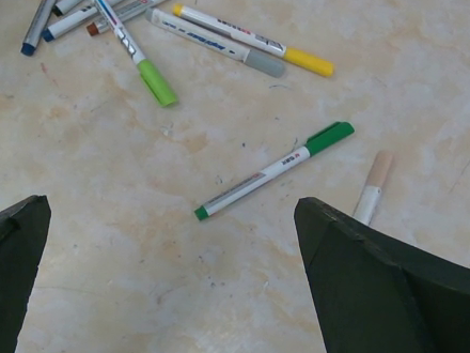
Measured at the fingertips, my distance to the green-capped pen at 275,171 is 0.185 m.
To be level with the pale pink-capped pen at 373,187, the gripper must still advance 0.103 m.
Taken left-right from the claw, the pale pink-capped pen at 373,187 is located 0.151 m right.
